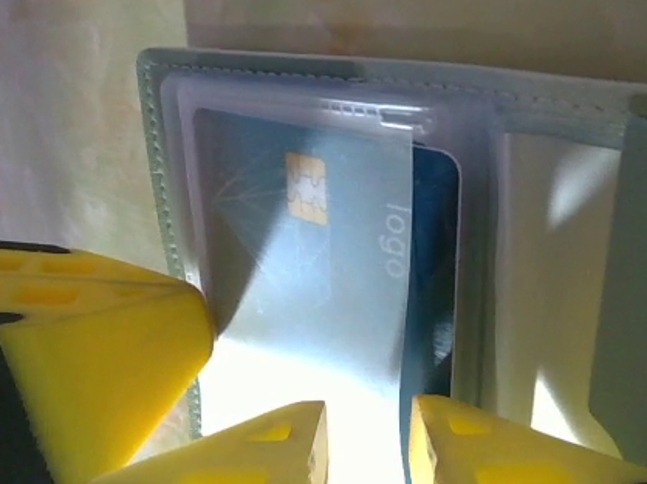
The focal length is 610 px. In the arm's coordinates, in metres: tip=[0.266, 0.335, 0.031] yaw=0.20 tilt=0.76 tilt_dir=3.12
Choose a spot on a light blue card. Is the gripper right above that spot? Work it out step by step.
Light blue card: pixel (310, 268)
Spot straight below the gripper: (397, 408)
Offset right in the picture ~ -0.017 m
Offset up in the picture ~ 0.021 m
Picture right, in the arm's axes = (cos(yaw), sin(yaw)) = (cos(0.20), sin(0.20)) = (0.980, 0.199)
Picture up, in the arm's axes = (-sin(yaw), cos(yaw)) = (-0.199, 0.980)
Move = offset right * picture right + offset up * picture up = -0.017 * (0.980, 0.199) + 0.021 * (-0.199, 0.980) = (-0.021, 0.017) m
Goal = tip + move = (0.266, 0.335) + (-0.021, 0.017) = (0.245, 0.352) m
Distance to move = sqrt((-0.021)**2 + 0.017**2) = 0.027 m
Lined up (within 0.02 m)? 0.027 >= 0.02, so no
